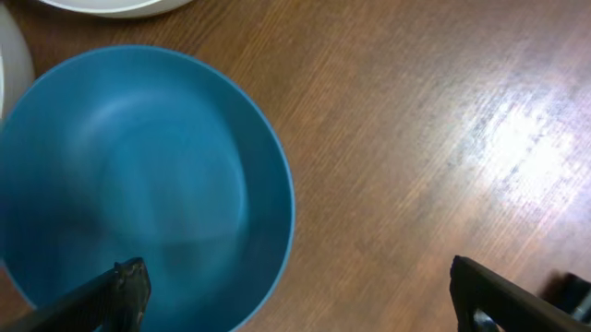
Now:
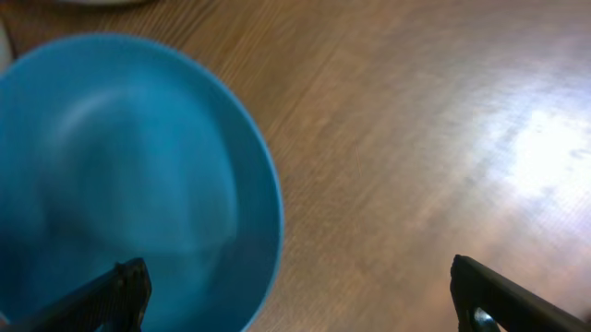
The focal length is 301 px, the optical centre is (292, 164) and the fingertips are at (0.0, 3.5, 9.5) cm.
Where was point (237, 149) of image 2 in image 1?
[246, 146]
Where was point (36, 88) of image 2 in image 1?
[61, 96]
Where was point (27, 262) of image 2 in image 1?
[50, 254]
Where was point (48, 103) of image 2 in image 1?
[70, 109]
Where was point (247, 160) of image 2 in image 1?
[256, 155]
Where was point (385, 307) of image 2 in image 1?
[382, 281]
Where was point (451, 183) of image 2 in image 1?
[433, 167]
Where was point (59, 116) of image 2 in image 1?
[79, 121]
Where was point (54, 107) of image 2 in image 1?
[76, 112]
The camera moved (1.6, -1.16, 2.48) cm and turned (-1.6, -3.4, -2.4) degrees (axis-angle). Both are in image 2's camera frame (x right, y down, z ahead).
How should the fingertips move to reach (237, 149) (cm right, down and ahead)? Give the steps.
Match in image 1: (246, 146)
Lens distortion: small
Without the rotation = (246, 146) rotated by (1.6, 3.4, 2.4) degrees = (265, 136)
Parallax in x = 265 - 237 = 28 px
Pixels from centre = 265 - 292 = -27 px
Depth = (focal length * move right - pixels from centre * move ahead) / parallax = (301 * 1.6 - (-27) * 2.48) / 28 = (481.6 - (-66.96)) / 28 = 548.56 / 28 = 19.6 cm
Right of the camera = (x - centre x) * depth / focal length = (237 - 292) * 19.6 / 301 = -3.6 cm
Down from the camera = (y - centre y) * depth / focal length = (149 - 164) * 19.6 / 301 = -1.0 cm
Offset = (right, down, depth) - fingertips = (-3.6, -1.0, 19.6) - (0.0, 3.5, 9.5) = (-3.6, -4.5, 10.1) cm
Is that point where the fingertips would close? no
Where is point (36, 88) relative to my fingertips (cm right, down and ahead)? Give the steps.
Match in image 1: (61, 96)
Lens distortion: small
Without the rotation = (61, 96) rotated by (1.6, 3.4, 2.4) degrees = (90, 81)
Parallax in x = 90 - 36 = 54 px
Pixels from centre = 90 - 292 = -202 px
Depth = (focal length * move right - pixels from centre * move ahead) / parallax = (301 * 1.6 - (-202) * 2.48) / 54 = (481.6 - (-500.96)) / 54 = 982.56 / 54 = 18.2 cm
Right of the camera ≈ -15.7 cm
Down from the camera ≈ -4.7 cm
Offset = (right, down, depth) - fingertips = (-15.7, -4.7, 18.2) - (0.0, 3.5, 9.5) = (-15.7, -8.2, 8.7) cm
Is that point where the fingertips would close? no
